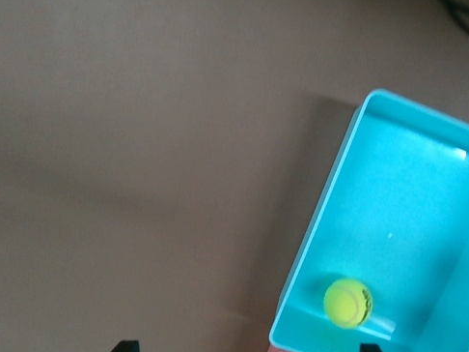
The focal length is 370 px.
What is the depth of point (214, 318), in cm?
56.3
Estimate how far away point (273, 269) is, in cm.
54.2
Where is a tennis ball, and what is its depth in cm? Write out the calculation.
Position in the image: (346, 296)
Opposite edges: (347, 278), (347, 328)
Apparent span = 328 - 278 = 50 px
True span ≈ 6.5 cm
Depth = focal length * true span / apparent span = 370 * 6.5 / 50 = 48.1 cm
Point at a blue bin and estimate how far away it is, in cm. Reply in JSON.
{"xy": [434, 206], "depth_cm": 51.5}
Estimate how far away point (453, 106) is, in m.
0.482
